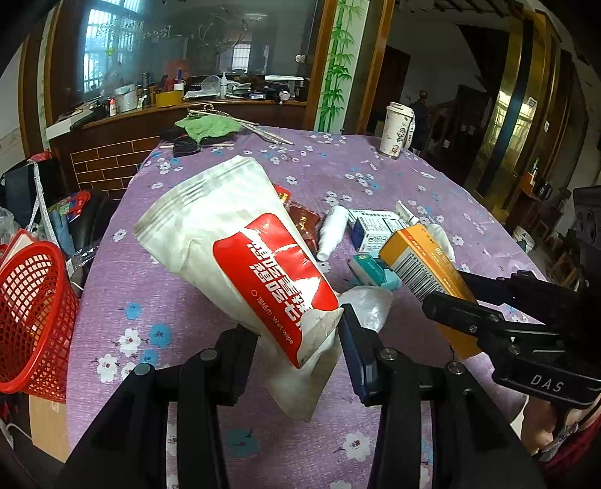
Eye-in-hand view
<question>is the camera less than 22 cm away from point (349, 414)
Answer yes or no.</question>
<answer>Yes</answer>
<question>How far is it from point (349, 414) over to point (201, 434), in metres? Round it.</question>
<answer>0.16</answer>
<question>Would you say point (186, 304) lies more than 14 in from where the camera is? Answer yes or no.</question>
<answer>No</answer>
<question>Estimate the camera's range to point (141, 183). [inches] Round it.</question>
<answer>14</answer>
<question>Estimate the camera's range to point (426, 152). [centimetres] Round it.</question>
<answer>279</answer>
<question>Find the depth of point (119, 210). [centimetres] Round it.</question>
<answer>29</answer>
